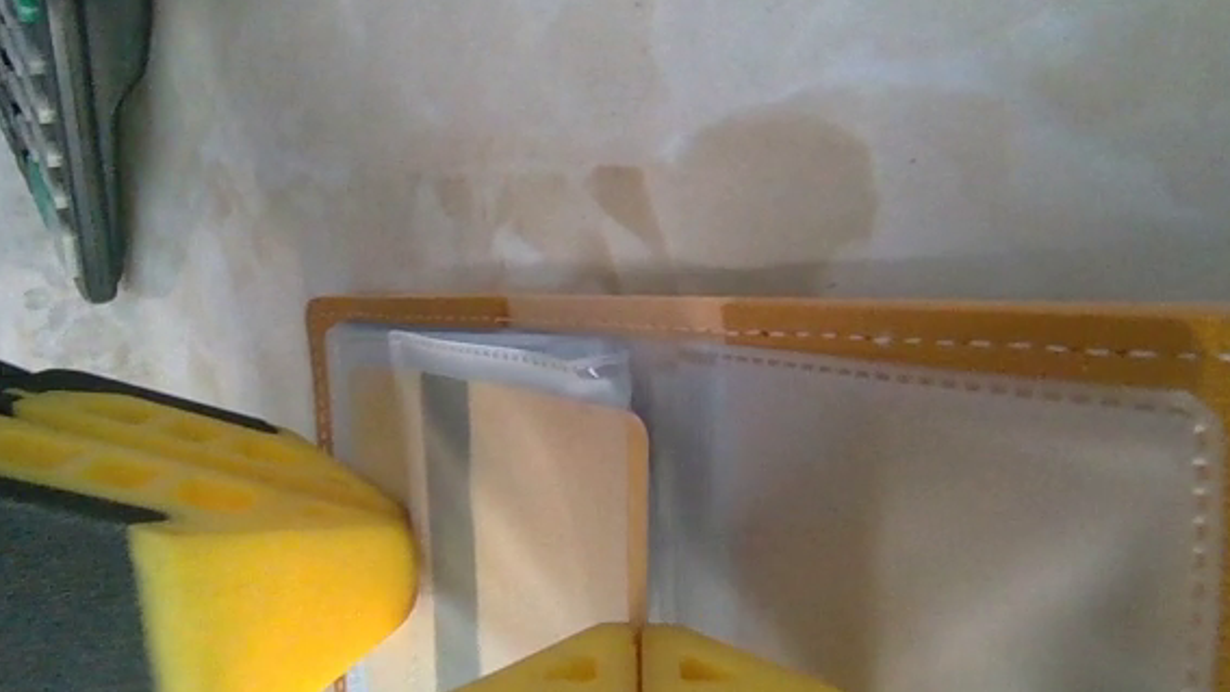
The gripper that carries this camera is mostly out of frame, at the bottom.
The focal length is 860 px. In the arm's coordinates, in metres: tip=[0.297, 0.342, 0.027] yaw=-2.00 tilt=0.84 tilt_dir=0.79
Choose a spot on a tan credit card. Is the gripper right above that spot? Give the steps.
Tan credit card: pixel (545, 515)
Going straight down, the gripper lands at: (707, 633)
Offset right in the image ≈ -0.021 m
Offset up in the image ≈ 0.011 m
Image right, in the arm's axes = (cos(yaw), sin(yaw)) = (cos(-2.00), sin(-2.00)) = (-0.416, -0.909)
Image up, in the arm's axes = (-sin(yaw), cos(yaw)) = (0.909, -0.416)
Move = offset right × image right + offset up × image up = -0.021 × (-0.416, -0.909) + 0.011 × (0.909, -0.416) = (0.019, 0.015) m
Goal = tip + move = (0.297, 0.342) + (0.019, 0.015) = (0.316, 0.357) m
Distance to move = √(0.019² + 0.015²) = 0.024 m
Lined up (within 0.02 m)? 0.024 ≥ 0.02, so no
